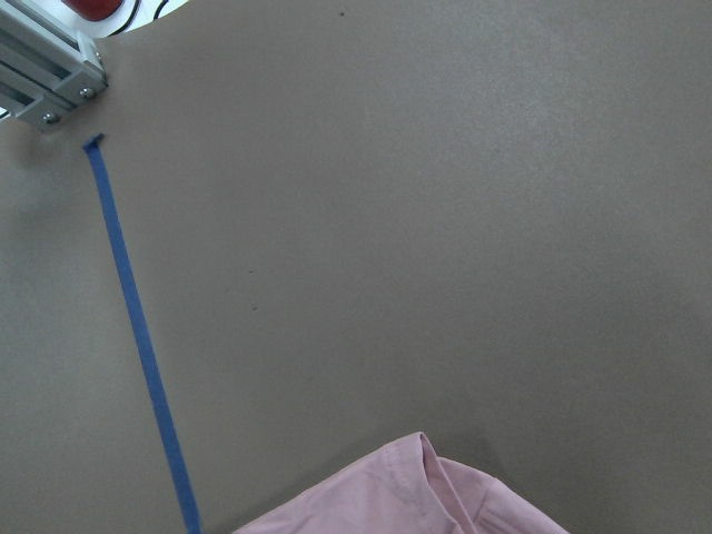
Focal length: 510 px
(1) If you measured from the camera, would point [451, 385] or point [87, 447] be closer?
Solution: Point [451, 385] is nearer the lens.
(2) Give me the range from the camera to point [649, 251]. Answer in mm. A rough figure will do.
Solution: 225mm.
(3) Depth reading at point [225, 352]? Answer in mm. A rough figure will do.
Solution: 285mm.
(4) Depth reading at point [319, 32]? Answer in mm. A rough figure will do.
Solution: 305mm from the camera.
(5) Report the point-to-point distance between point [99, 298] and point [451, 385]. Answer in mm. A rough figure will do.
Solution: roughly 223mm
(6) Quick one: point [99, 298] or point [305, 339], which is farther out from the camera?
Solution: Point [99, 298] is the farther one.
